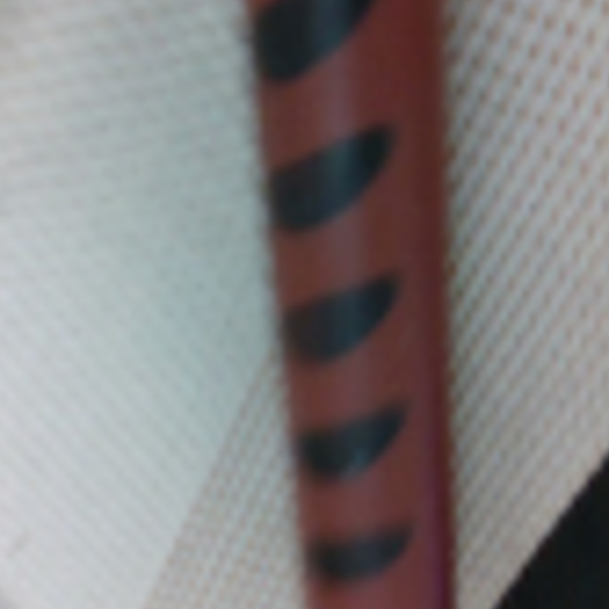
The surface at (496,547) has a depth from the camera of 97 millimetres.
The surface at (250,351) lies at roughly 90 millimetres from the camera.
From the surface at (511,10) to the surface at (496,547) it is 44 millimetres.
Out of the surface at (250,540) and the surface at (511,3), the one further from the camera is the surface at (250,540).
